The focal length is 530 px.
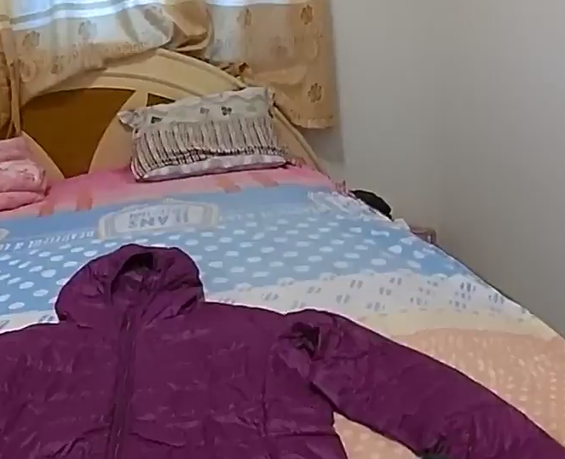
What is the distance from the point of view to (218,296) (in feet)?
2.753

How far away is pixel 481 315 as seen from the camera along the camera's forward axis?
2.500 ft

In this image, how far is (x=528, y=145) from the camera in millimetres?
1636

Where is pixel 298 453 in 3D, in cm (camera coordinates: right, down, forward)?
(1.9, 19.5, 43.3)

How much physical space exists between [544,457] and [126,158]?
6.304 ft

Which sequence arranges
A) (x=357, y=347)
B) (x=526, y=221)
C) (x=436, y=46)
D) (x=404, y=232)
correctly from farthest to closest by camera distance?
1. (x=436, y=46)
2. (x=526, y=221)
3. (x=404, y=232)
4. (x=357, y=347)

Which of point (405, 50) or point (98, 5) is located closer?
point (98, 5)

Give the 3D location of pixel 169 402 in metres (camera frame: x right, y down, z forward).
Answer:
(-0.117, 0.181, 0.518)

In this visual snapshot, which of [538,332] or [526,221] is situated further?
[526,221]

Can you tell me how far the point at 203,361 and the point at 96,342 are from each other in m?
0.158

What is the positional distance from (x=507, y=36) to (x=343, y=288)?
1.291 m

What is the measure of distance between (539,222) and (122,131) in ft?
5.240

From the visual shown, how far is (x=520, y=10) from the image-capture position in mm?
1501

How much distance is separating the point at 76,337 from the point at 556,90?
1.498 meters

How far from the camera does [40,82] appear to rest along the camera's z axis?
186.0cm

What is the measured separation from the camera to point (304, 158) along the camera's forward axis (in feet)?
7.132

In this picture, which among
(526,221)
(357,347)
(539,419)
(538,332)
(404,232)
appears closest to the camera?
(539,419)

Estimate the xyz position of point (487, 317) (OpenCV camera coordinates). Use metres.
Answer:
(0.319, 0.123, 0.758)

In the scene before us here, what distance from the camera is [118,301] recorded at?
0.784 metres

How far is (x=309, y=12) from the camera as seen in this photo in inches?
81.50

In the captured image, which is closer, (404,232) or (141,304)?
(141,304)

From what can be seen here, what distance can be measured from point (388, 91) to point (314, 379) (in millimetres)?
1905

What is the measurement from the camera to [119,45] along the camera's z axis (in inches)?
75.06
